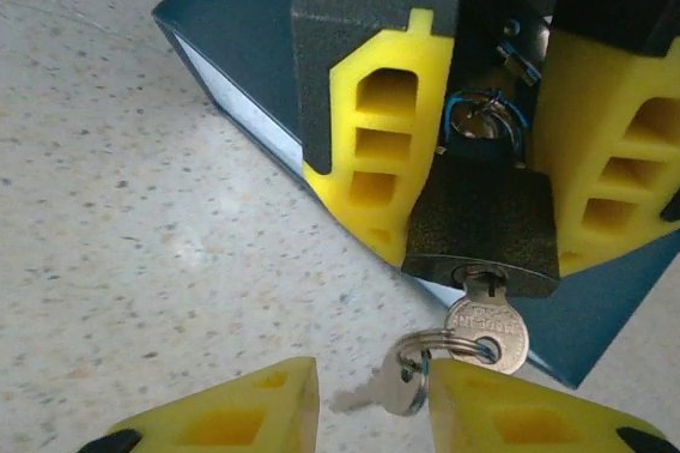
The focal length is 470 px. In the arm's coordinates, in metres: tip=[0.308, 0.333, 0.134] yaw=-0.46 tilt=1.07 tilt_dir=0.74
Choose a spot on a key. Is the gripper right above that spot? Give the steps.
Key: at (481, 318)
Going straight down, the gripper lands at: (203, 420)
Offset right in the image ≈ 0.014 m
Offset up in the image ≈ 0.010 m
Image right, in the arm's axes = (cos(yaw), sin(yaw)) = (cos(-0.46), sin(-0.46)) = (0.896, -0.444)
Image up, in the arm's axes = (-sin(yaw), cos(yaw)) = (0.444, 0.896)
Move = offset right × image right + offset up × image up = 0.014 × (0.896, -0.444) + 0.010 × (0.444, 0.896) = (0.017, 0.003) m
Goal = tip + move = (0.308, 0.333) + (0.017, 0.003) = (0.325, 0.336) m
Distance to move = √(0.017² + 0.003²) = 0.017 m
Lined up (within 0.02 m)? 0.017 < 0.02, so yes
